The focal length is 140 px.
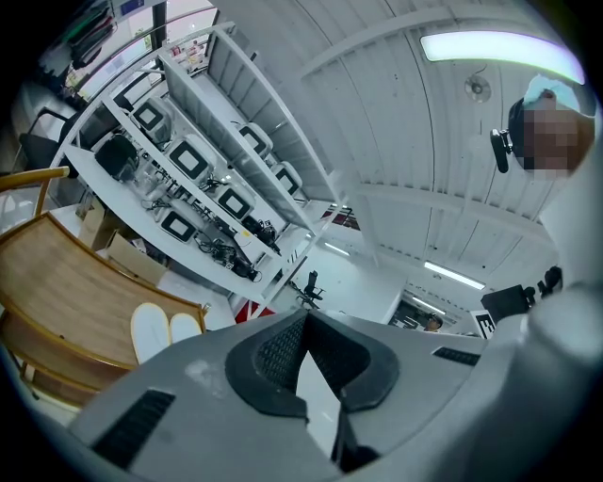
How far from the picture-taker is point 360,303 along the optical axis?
13.229 ft

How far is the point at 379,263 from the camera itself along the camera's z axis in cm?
428.5

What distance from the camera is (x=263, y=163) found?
890mm

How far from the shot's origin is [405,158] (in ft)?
4.812

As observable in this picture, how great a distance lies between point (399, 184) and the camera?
184.4 cm

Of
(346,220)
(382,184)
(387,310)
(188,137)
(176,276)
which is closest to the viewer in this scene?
(188,137)

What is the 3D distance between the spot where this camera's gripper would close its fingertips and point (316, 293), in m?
4.775

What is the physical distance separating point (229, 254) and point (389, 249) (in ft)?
12.219

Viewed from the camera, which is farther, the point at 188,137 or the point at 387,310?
the point at 387,310

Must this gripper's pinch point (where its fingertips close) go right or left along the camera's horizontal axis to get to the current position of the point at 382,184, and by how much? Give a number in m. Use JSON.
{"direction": "right", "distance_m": 1.272}

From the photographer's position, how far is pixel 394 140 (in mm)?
1380

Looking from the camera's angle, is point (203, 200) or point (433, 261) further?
point (433, 261)

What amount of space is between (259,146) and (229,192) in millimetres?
421

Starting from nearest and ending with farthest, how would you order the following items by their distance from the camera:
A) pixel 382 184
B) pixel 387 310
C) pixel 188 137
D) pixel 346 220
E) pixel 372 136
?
1. pixel 188 137
2. pixel 372 136
3. pixel 382 184
4. pixel 387 310
5. pixel 346 220

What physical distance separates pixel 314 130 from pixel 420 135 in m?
1.316

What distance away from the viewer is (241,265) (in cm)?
137.3

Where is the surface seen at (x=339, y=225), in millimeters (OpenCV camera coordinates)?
(1226, -539, 4911)

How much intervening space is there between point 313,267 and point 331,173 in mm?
3822

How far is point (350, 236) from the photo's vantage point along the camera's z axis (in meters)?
4.490

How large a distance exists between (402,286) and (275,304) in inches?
157.68

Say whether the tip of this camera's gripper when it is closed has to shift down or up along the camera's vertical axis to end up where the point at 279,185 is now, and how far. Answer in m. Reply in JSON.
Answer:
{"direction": "up", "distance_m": 0.462}

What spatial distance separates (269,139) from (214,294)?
1.693 metres

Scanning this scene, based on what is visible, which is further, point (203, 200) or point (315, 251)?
point (315, 251)

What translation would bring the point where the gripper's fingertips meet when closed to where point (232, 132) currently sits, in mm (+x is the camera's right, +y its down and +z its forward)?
(-452, -721, 586)

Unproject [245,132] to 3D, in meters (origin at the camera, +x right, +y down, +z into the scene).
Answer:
(-0.441, -0.811, 0.870)

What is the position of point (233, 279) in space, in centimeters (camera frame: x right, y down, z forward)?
(-63.2, 34.1, 116.7)

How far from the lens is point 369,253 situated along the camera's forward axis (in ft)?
14.203
